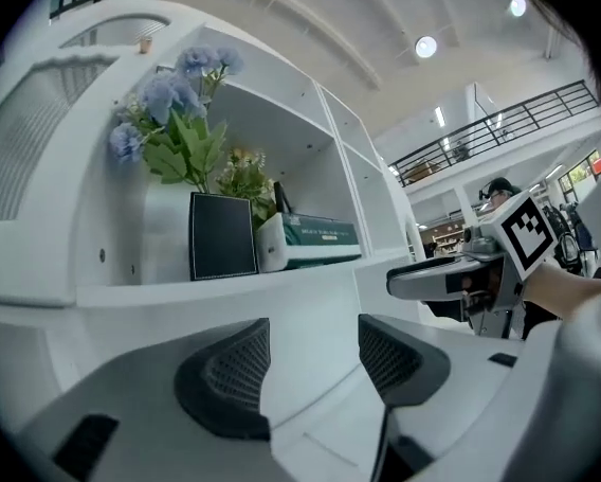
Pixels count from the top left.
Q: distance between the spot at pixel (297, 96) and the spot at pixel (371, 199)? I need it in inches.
19.0
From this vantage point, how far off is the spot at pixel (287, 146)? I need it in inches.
14.5
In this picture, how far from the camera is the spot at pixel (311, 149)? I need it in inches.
15.4
